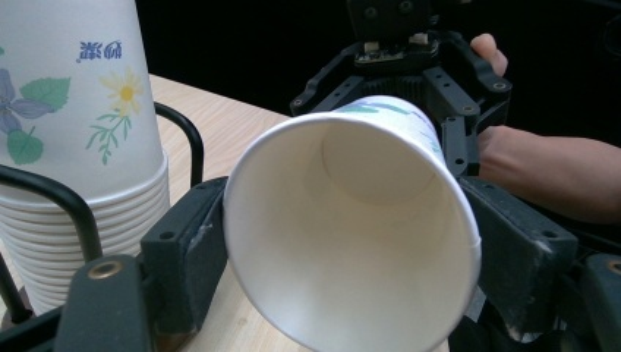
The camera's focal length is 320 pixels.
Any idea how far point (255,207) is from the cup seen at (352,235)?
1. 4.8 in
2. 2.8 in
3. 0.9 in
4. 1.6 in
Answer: 4.
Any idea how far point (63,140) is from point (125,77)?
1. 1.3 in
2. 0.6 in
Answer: 1.
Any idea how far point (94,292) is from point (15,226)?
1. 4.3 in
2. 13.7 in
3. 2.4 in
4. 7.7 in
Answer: 1.
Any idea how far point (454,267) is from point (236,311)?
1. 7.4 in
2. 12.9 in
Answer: 1.
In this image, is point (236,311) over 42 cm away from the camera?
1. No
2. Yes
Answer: 1.
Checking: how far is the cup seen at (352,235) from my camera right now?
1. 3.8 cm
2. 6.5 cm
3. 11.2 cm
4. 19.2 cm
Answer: 3.
